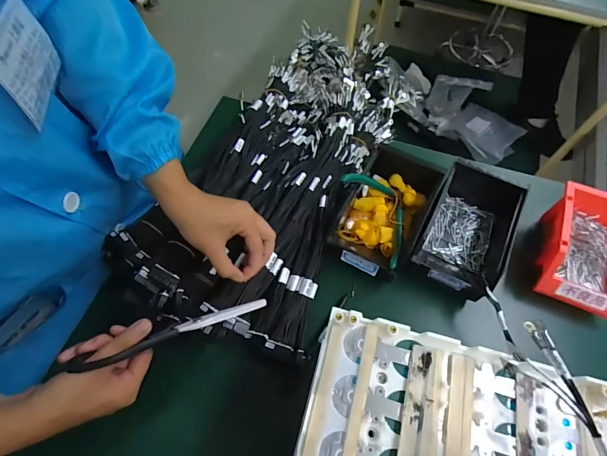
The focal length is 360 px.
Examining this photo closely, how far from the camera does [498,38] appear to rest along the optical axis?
2.018 m

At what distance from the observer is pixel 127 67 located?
1.084 feet

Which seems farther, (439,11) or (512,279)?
(439,11)

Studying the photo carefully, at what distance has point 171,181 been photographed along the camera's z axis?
371 millimetres

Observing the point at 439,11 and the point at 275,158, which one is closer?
the point at 275,158

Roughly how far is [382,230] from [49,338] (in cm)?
43.6

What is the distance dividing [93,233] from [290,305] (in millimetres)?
238

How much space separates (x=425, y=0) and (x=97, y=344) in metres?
2.495

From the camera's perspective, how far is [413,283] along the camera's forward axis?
501mm

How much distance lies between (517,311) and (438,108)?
1227 mm

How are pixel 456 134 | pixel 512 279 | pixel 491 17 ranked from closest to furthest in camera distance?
pixel 512 279 < pixel 456 134 < pixel 491 17

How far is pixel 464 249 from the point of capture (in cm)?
52.4

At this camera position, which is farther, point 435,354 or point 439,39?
point 439,39

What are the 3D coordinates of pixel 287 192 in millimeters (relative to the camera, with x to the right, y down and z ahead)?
(-22, -50, 504)

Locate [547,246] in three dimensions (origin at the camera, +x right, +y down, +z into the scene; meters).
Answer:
(0.346, 0.026, 0.514)

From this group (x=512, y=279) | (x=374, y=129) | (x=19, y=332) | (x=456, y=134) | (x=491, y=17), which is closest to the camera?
(x=19, y=332)

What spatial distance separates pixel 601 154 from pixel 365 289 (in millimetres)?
1109

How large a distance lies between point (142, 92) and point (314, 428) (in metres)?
0.336

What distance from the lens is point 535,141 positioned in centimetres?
151.9

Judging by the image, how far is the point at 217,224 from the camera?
0.393 metres

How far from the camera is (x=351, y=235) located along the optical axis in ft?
1.717

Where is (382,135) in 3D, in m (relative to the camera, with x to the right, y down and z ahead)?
(0.131, -0.154, 0.600)

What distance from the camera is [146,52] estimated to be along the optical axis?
0.341m
